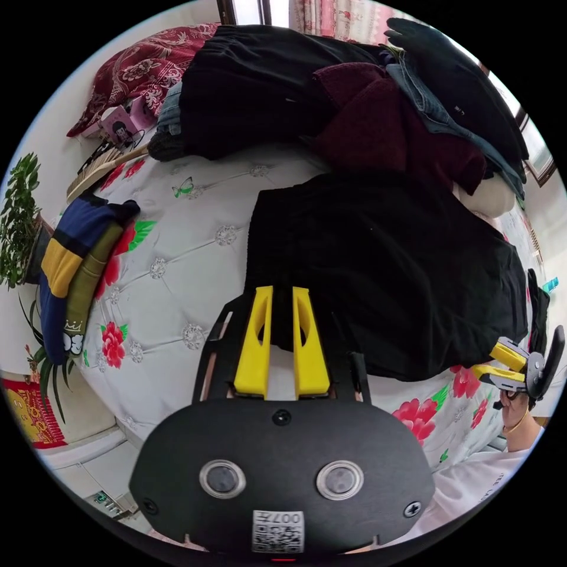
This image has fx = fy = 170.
Query: Estimate the real-world distance between the spot at pixel column 216, row 261 and the spot at pixel column 155, row 344. I need it in centimetres.
Result: Roughly 18.3 centimeters.
Query: How far does the spot at pixel column 261, row 155 sit from the spot at pixel column 239, row 175? I need it in centimetres.
Result: Roughly 8.2 centimeters.
Query: In this photo, does the spot at pixel column 217, row 228 lie less than 54 centimeters from the point the shot was taken from?
Result: Yes.
